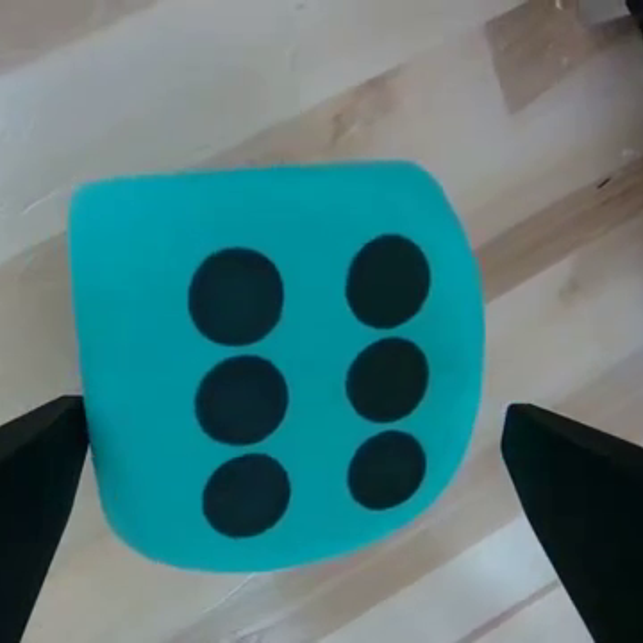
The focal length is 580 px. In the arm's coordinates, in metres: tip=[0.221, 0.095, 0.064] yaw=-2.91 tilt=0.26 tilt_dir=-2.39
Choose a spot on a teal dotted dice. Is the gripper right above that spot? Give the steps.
Teal dotted dice: pixel (279, 365)
Going straight down, the gripper lands at: (292, 413)
Gap right in the picture ≈ -0.003 m
Gap up in the picture ≈ 0.010 m
Picture right, in the arm's axes = (cos(yaw), sin(yaw)) = (cos(-2.91), sin(-2.91)) = (-0.973, -0.230)
Picture up, in the arm's axes = (-sin(yaw), cos(yaw)) = (0.230, -0.973)
Move = gap right × picture right + gap up × picture up = -0.003 × (-0.973, -0.230) + 0.010 × (0.230, -0.973) = (0.005, -0.009) m
Goal = tip + move = (0.221, 0.095) + (0.005, -0.009) = (0.226, 0.086) m
Length of the move = √(0.005² + (-0.009)²) = 0.010 m
Lined up (within 0.02 m)? 0.010 < 0.02, so yes
